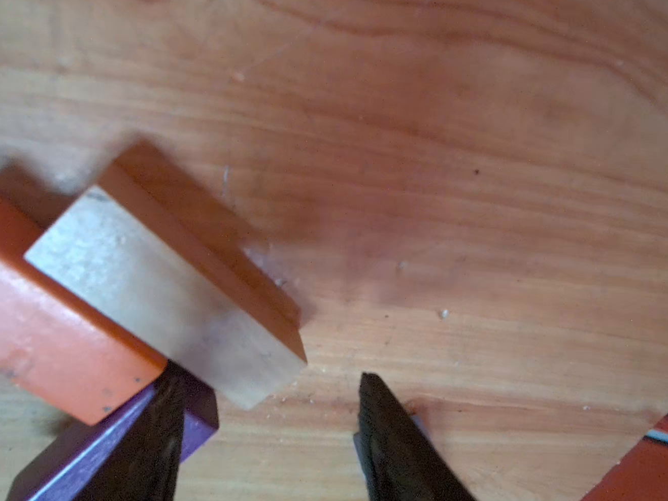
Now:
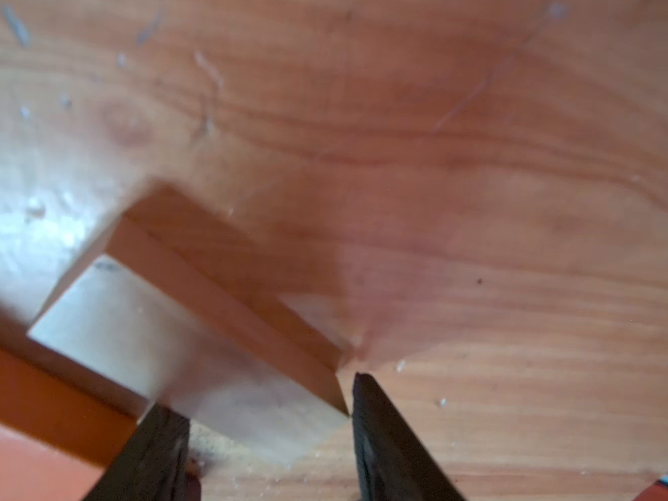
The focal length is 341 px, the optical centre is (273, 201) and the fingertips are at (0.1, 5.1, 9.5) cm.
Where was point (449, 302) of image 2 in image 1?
[448, 195]
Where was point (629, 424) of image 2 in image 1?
[628, 351]
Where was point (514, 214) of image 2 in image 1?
[507, 97]
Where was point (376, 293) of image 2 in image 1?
[377, 182]
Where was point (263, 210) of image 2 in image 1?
[273, 80]
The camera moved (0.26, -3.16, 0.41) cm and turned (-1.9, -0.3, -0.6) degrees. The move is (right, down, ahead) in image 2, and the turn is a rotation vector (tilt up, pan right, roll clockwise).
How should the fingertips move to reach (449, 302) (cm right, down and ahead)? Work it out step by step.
Match in image 1: (448, 195)
Lens distortion: small
Corrected for the turn = (448, 195) rotated by (1.9, 0.3, 0.6) degrees = (451, 185)
Shift in y = 185 - 302 = -117 px
Pixels from centre = 185 - 201 = -16 px
Depth = (focal length * move down - pixels from centre * move ahead) / shift = (341 * (-3.16) - (-16) * 0.41) / (-117) = (-1077.56 - (-6.56)) / (-117) = -1071 / (-117) = 9.2 cm
Right of the camera ~ 4.7 cm
Down from the camera ~ 2.5 cm
From the fingertips = (right, down, depth) - fingertips = (4.7, 2.5, 9.2) - (0.1, 5.1, 9.5) = (4.6, -2.6, -0.3) cm
Between the fingers? no
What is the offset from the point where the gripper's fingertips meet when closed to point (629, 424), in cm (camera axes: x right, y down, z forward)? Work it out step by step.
Match in image 1: (628, 351)
Lens distortion: small
Corrected for the turn = (628, 351) rotated by (1.9, 0.3, 0.6) degrees = (625, 342)
Shift in y = 342 - 424 = -82 px
Pixels from centre = 342 - 201 = 141 px
Depth = (focal length * move down - pixels from centre * move ahead) / shift = (341 * (-3.16) - 141 * 0.41) / (-82) = (-1077.56 - 57.81) / (-82) = -1135.37 / (-82) = 13.8 cm
Right of the camera ~ 14.4 cm
Down from the camera ~ 8.4 cm
From the fingertips = (right, down, depth) - fingertips = (14.4, 8.4, 13.8) - (0.1, 5.1, 9.5) = (14.3, 3.3, 4.3) cm
Between the fingers? no
